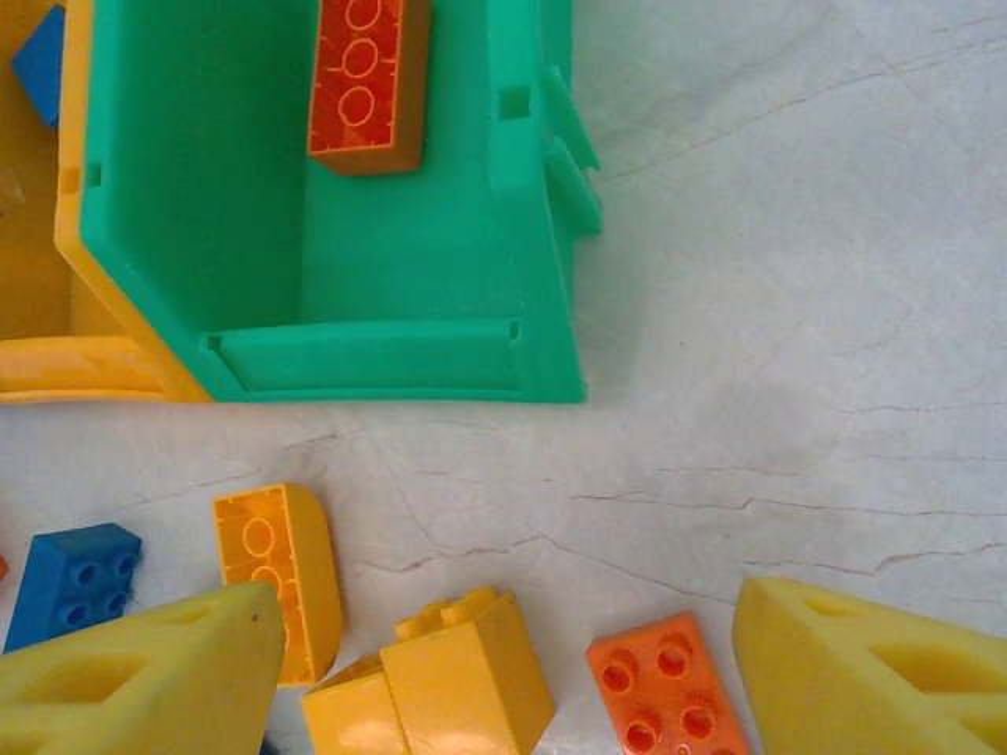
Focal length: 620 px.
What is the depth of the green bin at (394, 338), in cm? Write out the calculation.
Physical size ≈ 13.2 cm
Edges: (82, 201), (598, 201)
Size in pixels = 598 - 82 = 516 px
Distance = focal length × physical size / size in pixels = 620 × 13.2 / 516 = 15.9 cm
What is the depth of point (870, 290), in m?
0.163
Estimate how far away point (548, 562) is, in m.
0.190
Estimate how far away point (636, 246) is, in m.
0.186
